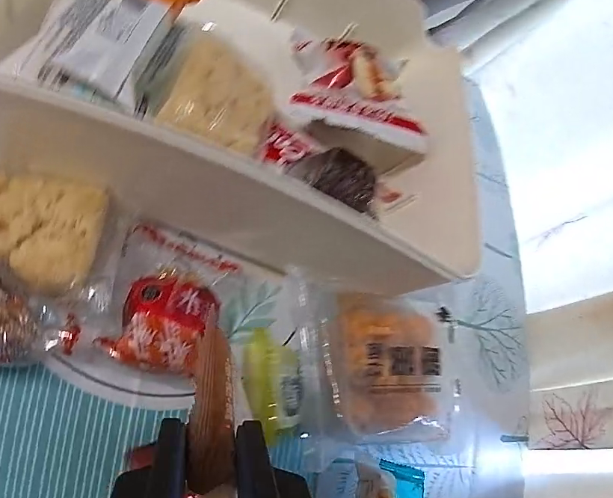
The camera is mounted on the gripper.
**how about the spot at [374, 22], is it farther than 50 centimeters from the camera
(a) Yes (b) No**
b

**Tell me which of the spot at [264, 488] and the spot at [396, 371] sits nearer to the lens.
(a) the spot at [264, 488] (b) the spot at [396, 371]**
a

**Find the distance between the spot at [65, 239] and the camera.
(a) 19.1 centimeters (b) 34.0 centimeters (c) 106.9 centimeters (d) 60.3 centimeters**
a

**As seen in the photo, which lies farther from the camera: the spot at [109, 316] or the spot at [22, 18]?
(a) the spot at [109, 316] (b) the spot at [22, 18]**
b

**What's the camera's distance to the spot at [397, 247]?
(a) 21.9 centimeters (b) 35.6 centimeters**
a

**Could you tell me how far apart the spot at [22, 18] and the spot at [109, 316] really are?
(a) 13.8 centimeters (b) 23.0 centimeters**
b

